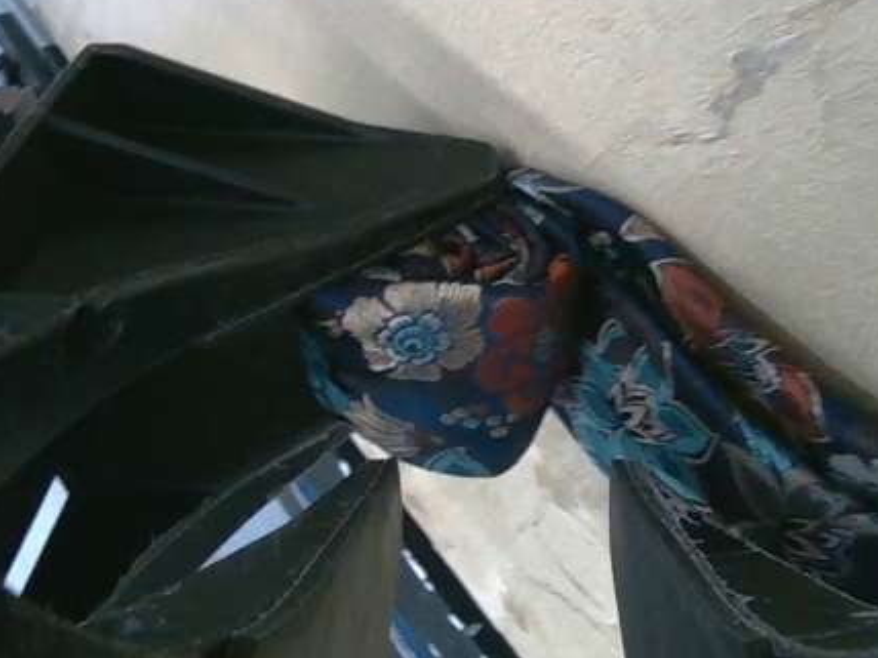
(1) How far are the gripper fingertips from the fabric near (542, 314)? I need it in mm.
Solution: Estimated at 27 mm.
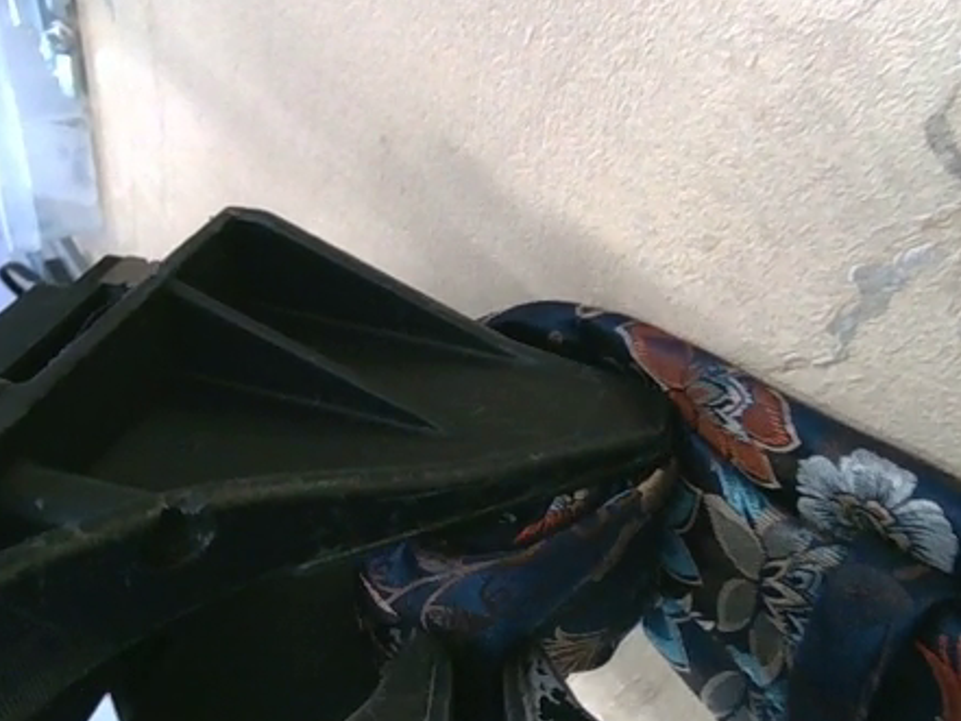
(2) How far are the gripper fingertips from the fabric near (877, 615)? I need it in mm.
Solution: Estimated at 57 mm.
